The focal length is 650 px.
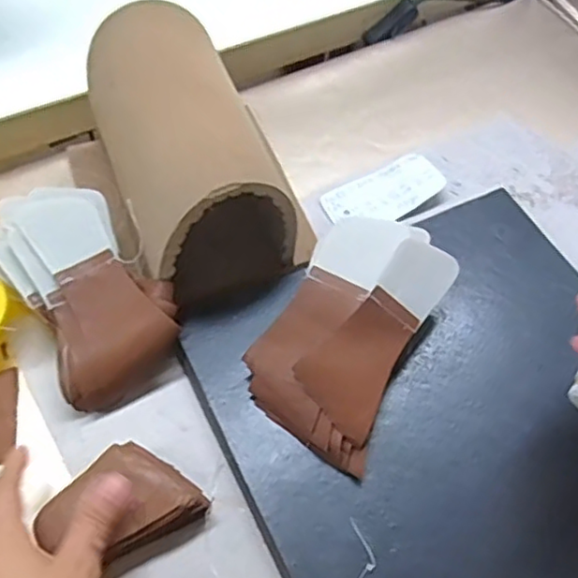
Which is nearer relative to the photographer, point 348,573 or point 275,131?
point 348,573

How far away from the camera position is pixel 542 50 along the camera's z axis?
2.187 feet

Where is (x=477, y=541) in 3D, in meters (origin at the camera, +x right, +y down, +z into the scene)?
(0.119, 0.160, 0.391)

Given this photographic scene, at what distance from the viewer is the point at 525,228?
1.710ft

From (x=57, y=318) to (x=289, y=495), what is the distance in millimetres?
196

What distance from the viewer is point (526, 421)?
43.8 centimetres

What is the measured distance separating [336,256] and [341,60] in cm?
29.4

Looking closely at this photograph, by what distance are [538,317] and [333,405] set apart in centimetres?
17.9

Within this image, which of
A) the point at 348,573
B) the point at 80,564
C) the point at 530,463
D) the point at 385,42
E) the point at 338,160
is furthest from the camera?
the point at 385,42

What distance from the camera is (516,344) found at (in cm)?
46.4

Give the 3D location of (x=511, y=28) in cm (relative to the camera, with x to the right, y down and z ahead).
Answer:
(23.3, -27.1, 67.8)

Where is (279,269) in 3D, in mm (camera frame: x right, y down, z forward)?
(-6, -15, 512)

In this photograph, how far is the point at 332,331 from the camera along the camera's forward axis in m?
0.428

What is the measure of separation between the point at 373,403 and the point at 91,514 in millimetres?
182

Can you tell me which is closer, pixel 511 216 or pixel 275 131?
pixel 511 216

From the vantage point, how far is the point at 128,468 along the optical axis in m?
0.411

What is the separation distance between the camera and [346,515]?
1.317ft

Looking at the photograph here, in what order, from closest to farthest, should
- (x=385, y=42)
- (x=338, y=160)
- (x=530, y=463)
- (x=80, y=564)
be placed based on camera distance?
(x=80, y=564)
(x=530, y=463)
(x=338, y=160)
(x=385, y=42)

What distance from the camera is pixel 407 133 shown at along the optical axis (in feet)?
1.989

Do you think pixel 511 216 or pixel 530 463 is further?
pixel 511 216

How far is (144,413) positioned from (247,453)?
0.087 m

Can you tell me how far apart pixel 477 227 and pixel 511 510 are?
22.5 cm

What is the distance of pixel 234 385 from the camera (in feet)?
1.478
